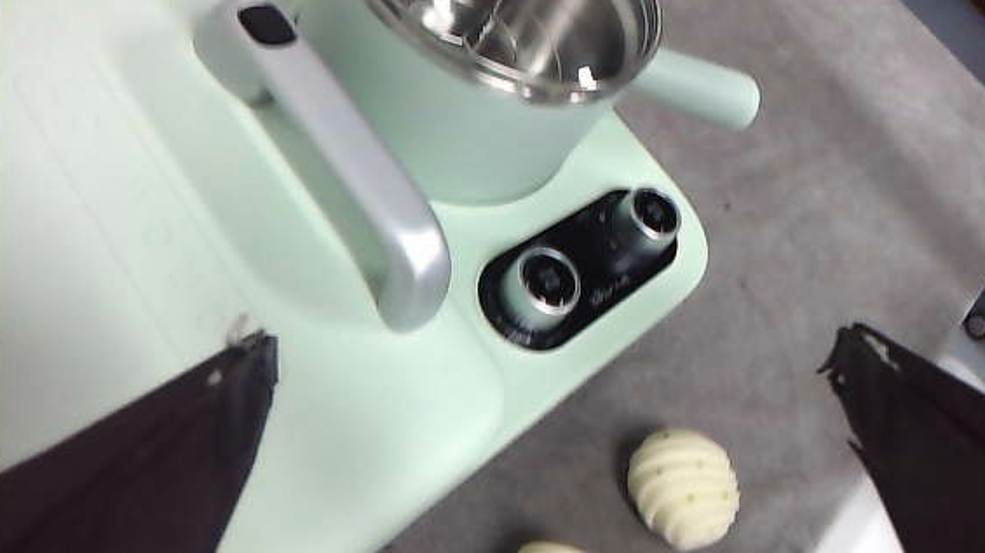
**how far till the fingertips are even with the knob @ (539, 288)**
8.0 inches.

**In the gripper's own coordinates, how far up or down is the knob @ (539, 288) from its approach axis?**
Down 4.1 inches.

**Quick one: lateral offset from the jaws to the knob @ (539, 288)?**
Left 0.4 inches.

